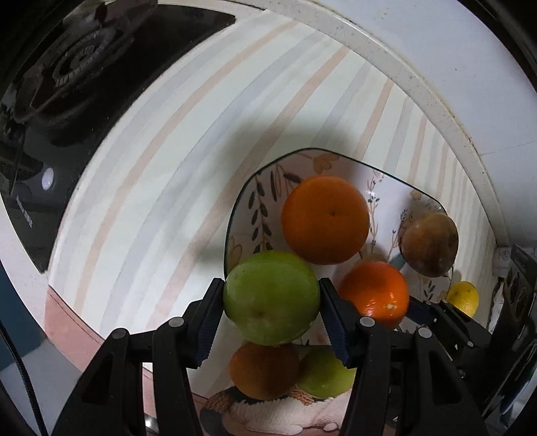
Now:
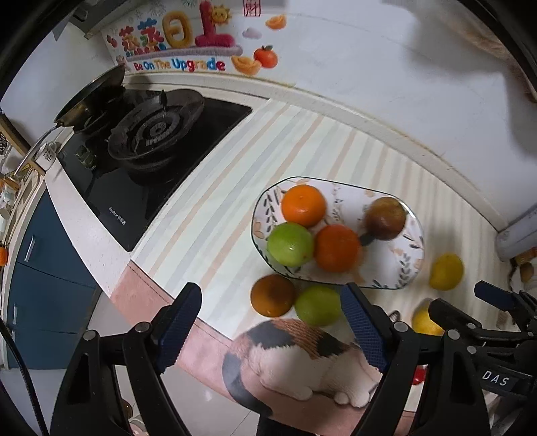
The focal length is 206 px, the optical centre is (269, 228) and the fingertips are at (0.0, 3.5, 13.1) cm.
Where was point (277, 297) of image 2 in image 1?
[278, 378]
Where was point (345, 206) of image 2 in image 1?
[381, 209]
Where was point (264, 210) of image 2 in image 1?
[250, 216]
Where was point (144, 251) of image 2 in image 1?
[59, 274]
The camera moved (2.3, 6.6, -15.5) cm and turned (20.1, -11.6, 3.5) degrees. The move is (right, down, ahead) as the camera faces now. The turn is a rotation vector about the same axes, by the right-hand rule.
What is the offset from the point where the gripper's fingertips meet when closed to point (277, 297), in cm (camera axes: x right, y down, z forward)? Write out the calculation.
Same point in image 1: (278, 378)
Lens distortion: too large to triangulate
Depth ≈ 21.9 cm
Right of the camera ≈ 0.9 cm
Down from the camera ≈ 7.7 cm
Offset = (right, down, depth) − fingertips = (0.9, 7.7, 21.9) − (0.0, 3.5, 13.1) = (0.9, 4.2, 8.8) cm
Between the fingers? no
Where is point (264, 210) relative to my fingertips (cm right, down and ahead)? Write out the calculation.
Same point in image 1: (250, 216)
Lens distortion: small
With the camera's turn undone = (250, 216) rotated by (-20.1, 11.6, -3.5) degrees = (294, 290)
Parallax in y = 290 − 210 = 80 px
Pixels from centre = 290 − 228 = 62 px
Depth = (focal length × move down − pixels from centre × move ahead) / parallax = (206 × 6.6 − 62 × (-15.5)) / 80 = (1359.6 − (-961)) / 80 = 2320.6 / 80 = 29.0 cm
Right of the camera = (x − centre x) × depth / focal length = (264 − 269) × 29.0 / 206 = -0.7 cm
Down from the camera = (y − centre y) × depth / focal length = (210 − 228) × 29.0 / 206 = -2.5 cm
Offset = (right, down, depth) − fingertips = (-0.7, -2.5, 29.0) − (0.0, 3.5, 13.1) = (-0.7, -6.0, 15.9) cm
Between the fingers? no
